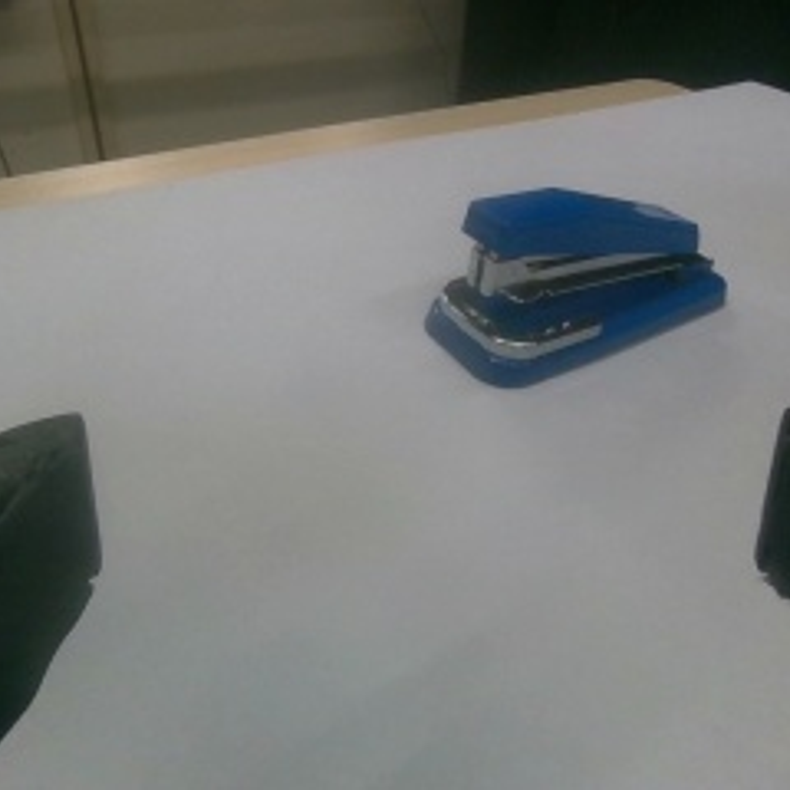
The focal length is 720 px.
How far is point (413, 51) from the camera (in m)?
1.705
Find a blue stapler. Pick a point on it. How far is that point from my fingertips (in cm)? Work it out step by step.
Where the fingertips would meet: pixel (416, 442), depth: about 11.4 cm
Blue stapler: pixel (590, 271), depth: about 28.5 cm
Forward = object depth - fingertip depth = 28.5 - 11.4 = 17.1 cm
Right of the fingertips: about 8.4 cm
Down from the fingertips: about -5.7 cm
Distance = sqrt(forward^2 + right^2 + down^2) = sqrt(17.1^2 + 8.4^2 + (-5.7)^2) = 19.9 cm
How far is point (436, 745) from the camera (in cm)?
16.5
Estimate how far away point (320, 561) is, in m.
0.204
